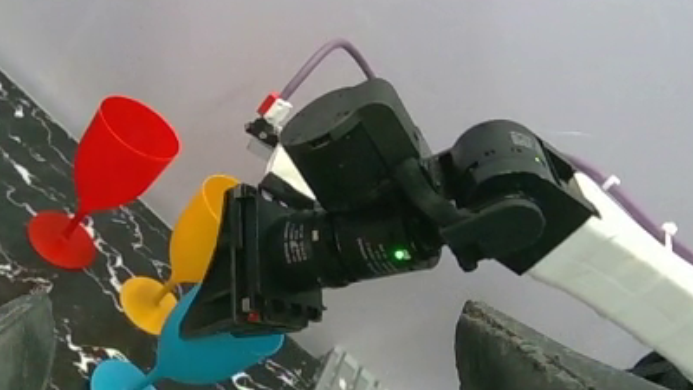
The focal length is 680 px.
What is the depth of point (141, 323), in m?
0.70
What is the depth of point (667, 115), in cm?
64.8
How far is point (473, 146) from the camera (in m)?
0.40
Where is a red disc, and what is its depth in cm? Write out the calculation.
Position in the image: (61, 248)
Edge pixels: (33, 217), (89, 264)
Size in the image = √((89 - 33)² + (264 - 217)²) = 73 px
Real size ≈ 7.5 cm
Distance from the camera = focal length · real size / size in the image = 680 · 7.5 / 73 = 69.9 cm
